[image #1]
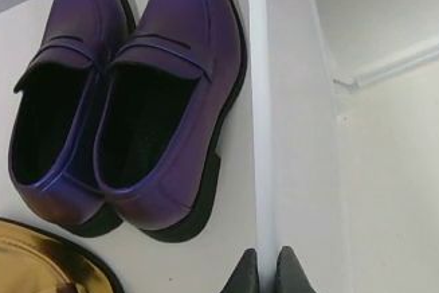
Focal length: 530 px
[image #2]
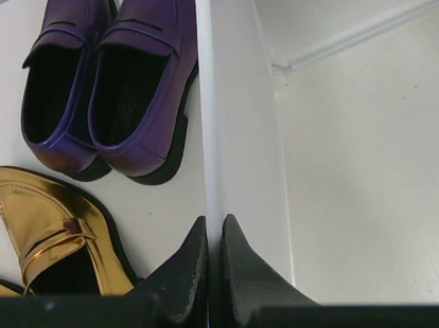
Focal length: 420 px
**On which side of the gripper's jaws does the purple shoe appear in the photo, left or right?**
Left

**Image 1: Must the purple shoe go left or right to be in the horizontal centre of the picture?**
Right

